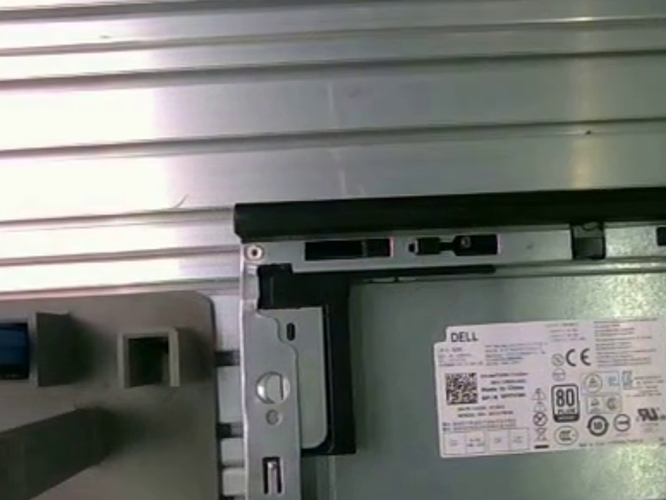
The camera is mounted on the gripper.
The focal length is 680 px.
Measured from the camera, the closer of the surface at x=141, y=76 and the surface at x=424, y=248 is the surface at x=424, y=248.
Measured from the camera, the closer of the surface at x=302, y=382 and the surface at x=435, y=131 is the surface at x=302, y=382.
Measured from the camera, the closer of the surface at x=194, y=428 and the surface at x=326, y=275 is the surface at x=326, y=275.
